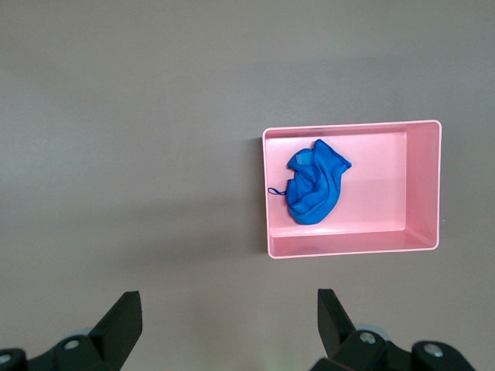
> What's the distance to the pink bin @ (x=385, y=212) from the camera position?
64.9 cm
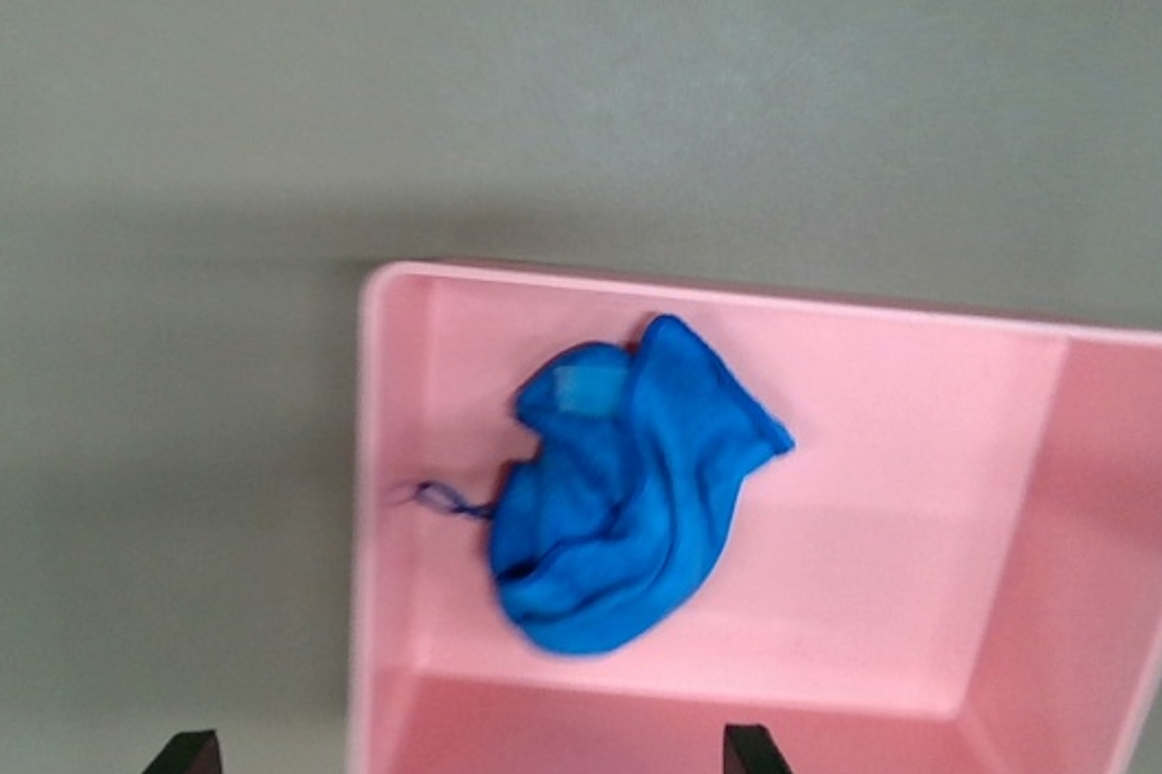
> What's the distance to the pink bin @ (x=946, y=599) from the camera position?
43.5 cm
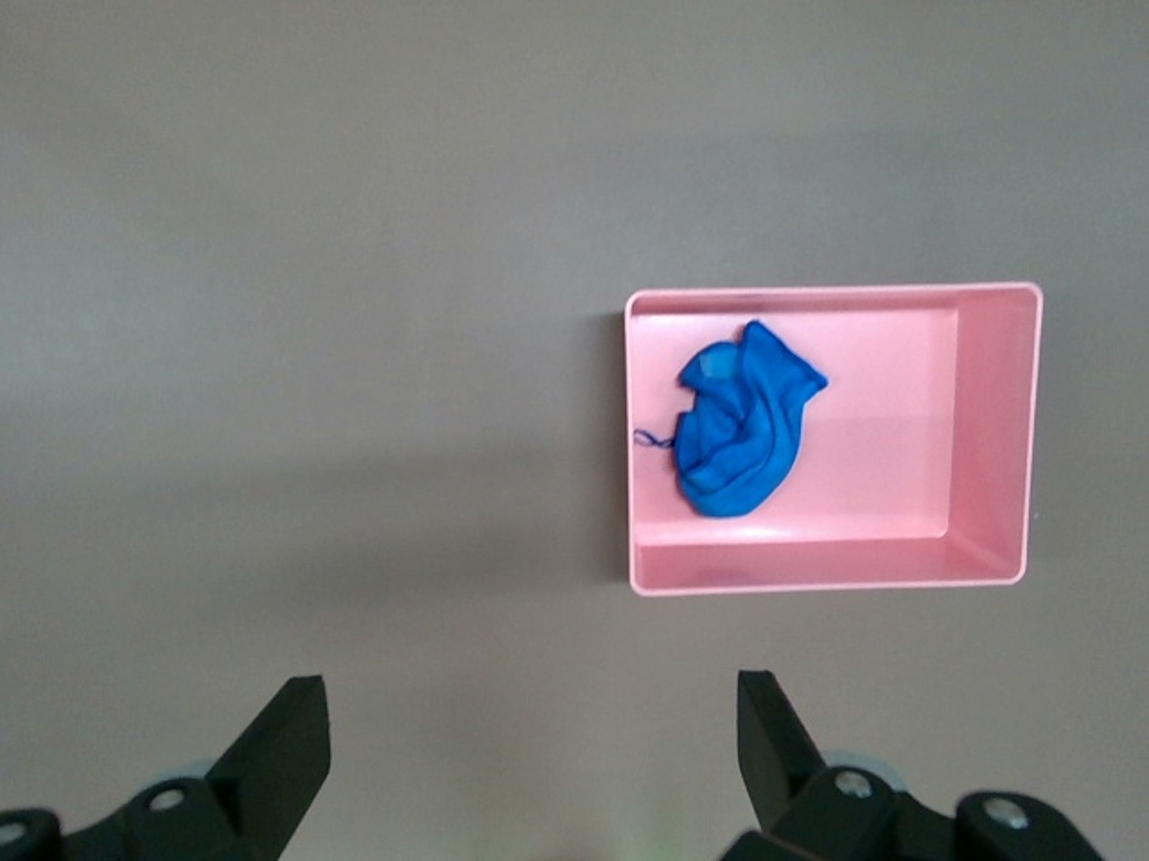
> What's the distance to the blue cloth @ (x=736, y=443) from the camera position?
61.4 cm
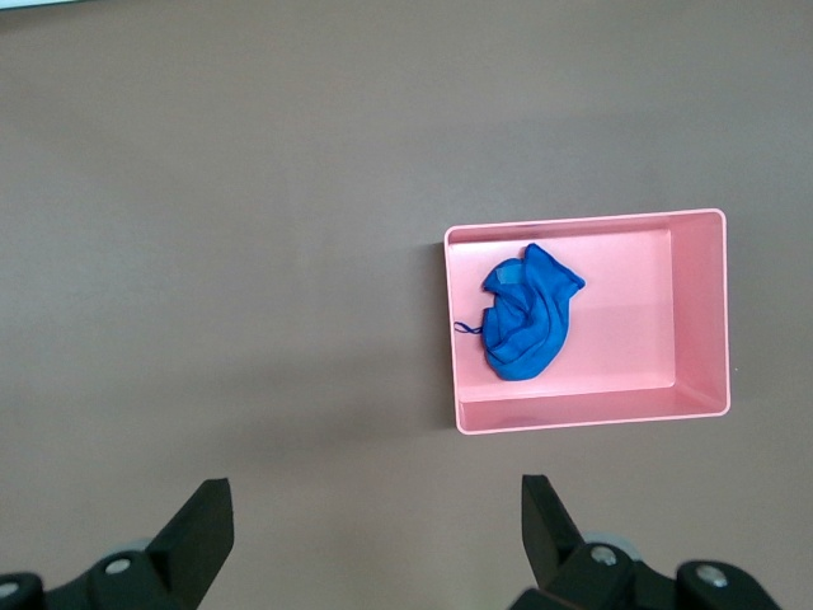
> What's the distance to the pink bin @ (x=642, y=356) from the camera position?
66.5 cm
